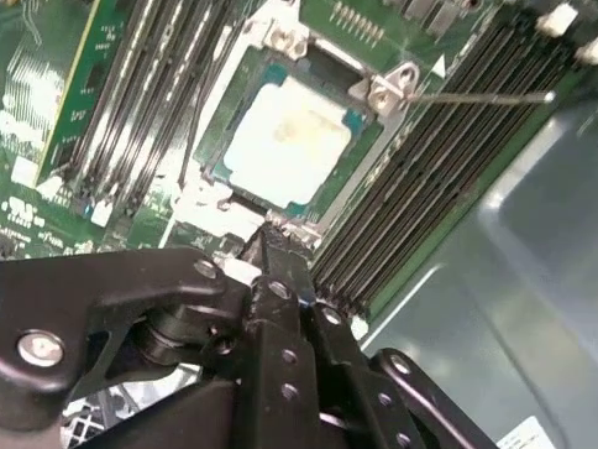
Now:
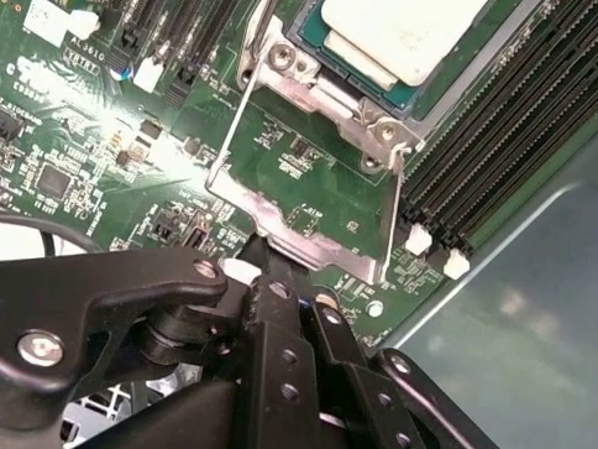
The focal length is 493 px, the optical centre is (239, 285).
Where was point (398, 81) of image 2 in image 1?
[290, 202]
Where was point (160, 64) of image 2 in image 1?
[110, 204]
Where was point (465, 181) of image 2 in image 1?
[361, 262]
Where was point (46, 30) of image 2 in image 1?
[27, 180]
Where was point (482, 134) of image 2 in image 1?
[366, 229]
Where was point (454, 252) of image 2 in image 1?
[355, 319]
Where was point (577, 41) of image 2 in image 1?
[424, 164]
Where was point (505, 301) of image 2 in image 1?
hidden
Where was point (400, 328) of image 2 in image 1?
hidden
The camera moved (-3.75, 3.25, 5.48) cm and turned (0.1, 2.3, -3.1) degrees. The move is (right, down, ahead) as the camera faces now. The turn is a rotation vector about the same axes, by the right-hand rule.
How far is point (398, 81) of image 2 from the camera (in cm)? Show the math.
Match in image 1: (290, 202)
Lens distortion: small
Without the rotation = (290, 202) rotated by (-0.1, -2.3, 3.1) degrees = (274, 206)
Shift in y = 206 − 81 = 125 px
Pixels from centre = 206 − 285 = -79 px
Depth = (focal length × move down − pixels from centre × move ahead) / shift = (493 × 3.25 − (-79) × 5.48) / 125 = (1602.25 − (-432.92)) / 125 = 2035.17 / 125 = 16.3 cm
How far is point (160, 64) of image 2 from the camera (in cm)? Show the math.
Match in image 1: (110, 204)
Lens distortion: small
Without the rotation = (110, 204) rotated by (-0.1, -2.3, 3.1) degrees = (93, 197)
Shift in y = 197 − 64 = 133 px
Pixels from centre = 197 − 285 = -88 px
Depth = (focal length × move down − pixels from centre × move ahead) / shift = (493 × 3.25 − (-88) × 5.48) / 133 = (1602.25 − (-482.24)) / 133 = 2084.49 / 133 = 15.7 cm
